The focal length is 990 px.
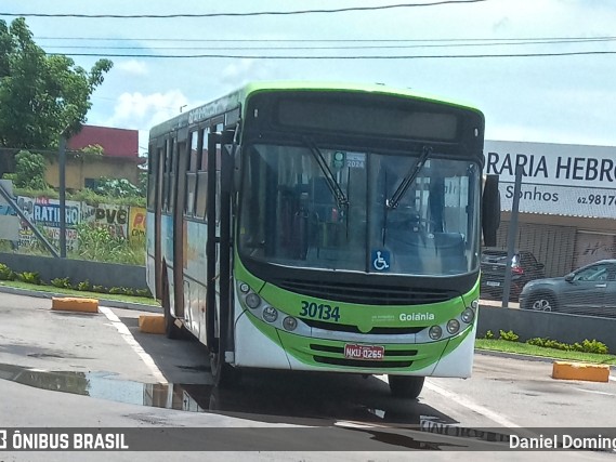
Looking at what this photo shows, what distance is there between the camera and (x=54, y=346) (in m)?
12.9

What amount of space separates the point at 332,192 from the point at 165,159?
612cm

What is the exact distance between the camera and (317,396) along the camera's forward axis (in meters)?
11.2

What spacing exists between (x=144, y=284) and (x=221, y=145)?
11.1 meters

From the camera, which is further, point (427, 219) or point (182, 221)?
point (182, 221)

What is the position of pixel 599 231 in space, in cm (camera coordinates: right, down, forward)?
(700, 0, 2381)

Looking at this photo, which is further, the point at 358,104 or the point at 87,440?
the point at 358,104

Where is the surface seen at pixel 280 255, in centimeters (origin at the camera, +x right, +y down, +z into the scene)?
(-26, 24, 964)

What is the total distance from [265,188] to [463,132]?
2154 mm

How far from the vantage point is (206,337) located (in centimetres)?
1096

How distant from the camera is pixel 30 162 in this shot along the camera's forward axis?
848 inches

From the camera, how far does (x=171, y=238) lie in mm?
14216

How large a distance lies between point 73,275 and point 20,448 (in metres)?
14.4

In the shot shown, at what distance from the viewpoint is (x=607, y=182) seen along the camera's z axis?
30.8 m

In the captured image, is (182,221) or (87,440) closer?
(87,440)

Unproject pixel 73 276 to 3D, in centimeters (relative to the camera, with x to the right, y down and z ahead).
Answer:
(-499, 97, 2106)

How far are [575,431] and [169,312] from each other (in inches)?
269

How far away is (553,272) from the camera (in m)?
19.5

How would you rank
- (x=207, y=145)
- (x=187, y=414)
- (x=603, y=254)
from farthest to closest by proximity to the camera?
1. (x=603, y=254)
2. (x=207, y=145)
3. (x=187, y=414)

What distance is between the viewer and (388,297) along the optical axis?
31.7ft

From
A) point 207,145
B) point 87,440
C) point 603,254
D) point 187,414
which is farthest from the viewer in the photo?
point 603,254

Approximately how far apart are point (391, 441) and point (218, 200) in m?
3.38

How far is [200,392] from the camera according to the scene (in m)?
10.7
